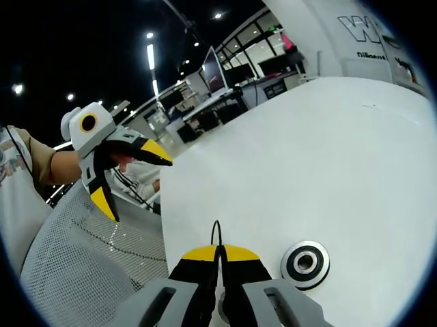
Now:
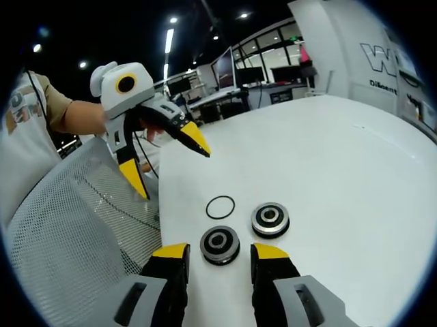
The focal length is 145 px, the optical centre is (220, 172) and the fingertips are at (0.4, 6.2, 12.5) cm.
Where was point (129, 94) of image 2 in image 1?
[93, 131]
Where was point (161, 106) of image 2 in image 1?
[123, 135]
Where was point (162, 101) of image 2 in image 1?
[124, 131]
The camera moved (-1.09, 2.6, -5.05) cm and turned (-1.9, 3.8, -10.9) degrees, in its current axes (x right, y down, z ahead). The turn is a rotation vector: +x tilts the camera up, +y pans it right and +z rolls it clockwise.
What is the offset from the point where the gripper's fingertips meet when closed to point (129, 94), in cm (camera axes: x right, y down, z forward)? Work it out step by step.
Match in image 1: (93, 131)
Lens distortion: too large to triangulate
Depth ≈ 13.8 cm
Right of the camera ≈ -11.6 cm
Down from the camera ≈ -10.1 cm
Offset = (right, down, depth) - fingertips = (-11.6, -10.1, 13.8) - (0.4, 6.2, 12.5) = (-12.0, -16.3, 1.3) cm
Between the fingers? no
